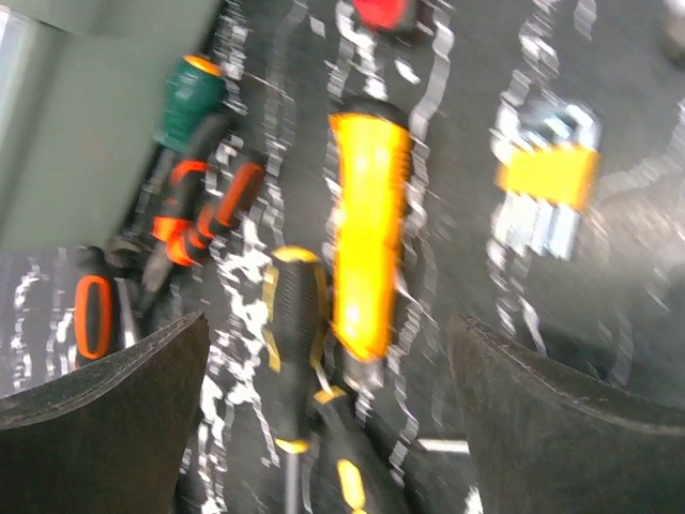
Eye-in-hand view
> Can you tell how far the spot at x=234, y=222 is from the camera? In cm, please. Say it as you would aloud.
twenty-nine centimetres
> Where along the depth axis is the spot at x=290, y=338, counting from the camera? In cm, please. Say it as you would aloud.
twenty-three centimetres
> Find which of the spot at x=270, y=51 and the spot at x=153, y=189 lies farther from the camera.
the spot at x=153, y=189
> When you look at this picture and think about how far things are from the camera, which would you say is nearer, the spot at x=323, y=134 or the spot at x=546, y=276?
the spot at x=546, y=276
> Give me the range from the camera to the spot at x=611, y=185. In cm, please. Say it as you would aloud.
eighteen centimetres
